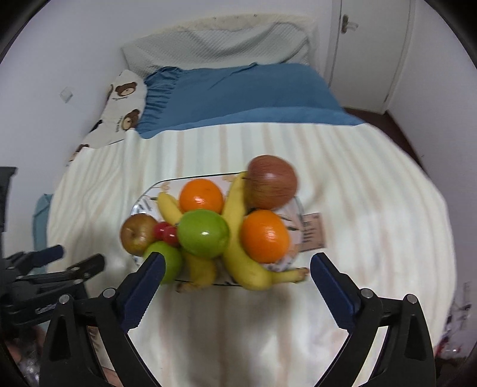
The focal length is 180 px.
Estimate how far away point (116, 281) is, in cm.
21.3
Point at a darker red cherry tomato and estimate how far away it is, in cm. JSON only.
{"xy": [169, 237], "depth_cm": 20.4}
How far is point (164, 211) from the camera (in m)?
0.25
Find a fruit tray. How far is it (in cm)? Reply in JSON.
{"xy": [290, 214], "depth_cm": 21.7}
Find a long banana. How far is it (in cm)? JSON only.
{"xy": [247, 272], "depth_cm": 18.4}
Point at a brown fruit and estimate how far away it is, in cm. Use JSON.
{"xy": [138, 227], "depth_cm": 21.7}
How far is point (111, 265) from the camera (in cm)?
22.2
